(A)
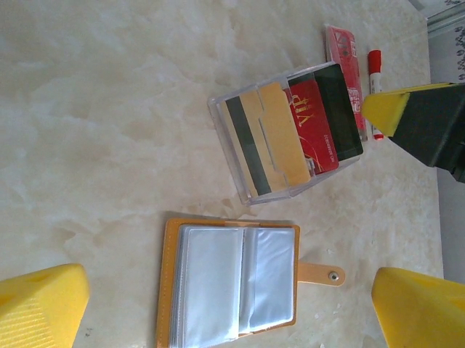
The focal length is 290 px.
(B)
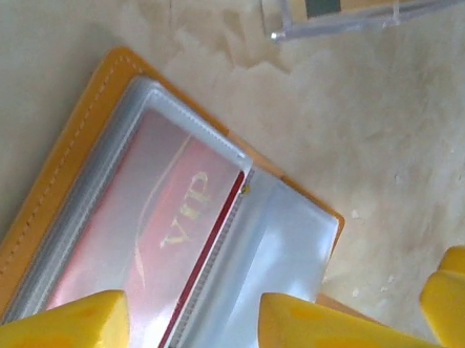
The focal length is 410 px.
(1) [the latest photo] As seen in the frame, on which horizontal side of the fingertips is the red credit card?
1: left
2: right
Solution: 1
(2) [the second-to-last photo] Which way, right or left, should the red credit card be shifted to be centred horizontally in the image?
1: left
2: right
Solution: 1
